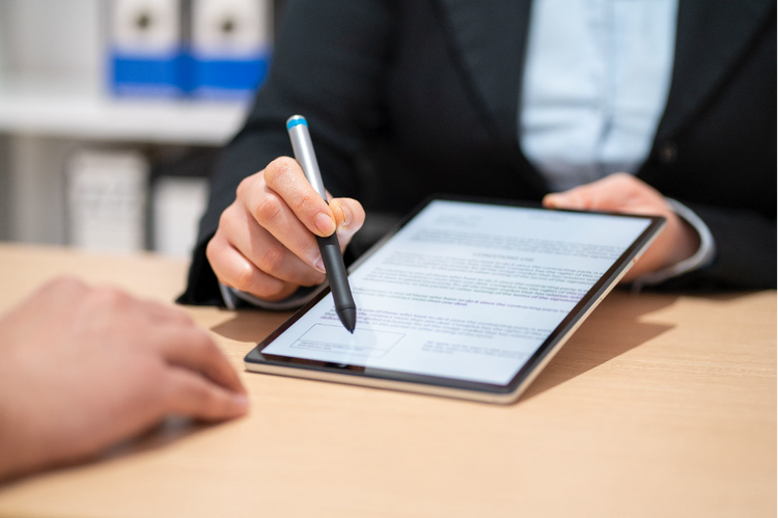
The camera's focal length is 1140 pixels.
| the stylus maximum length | 0.14 metres. |
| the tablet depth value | 0.74 metres. |
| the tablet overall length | 0.28 metres. |
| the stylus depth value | 0.74 metres. |
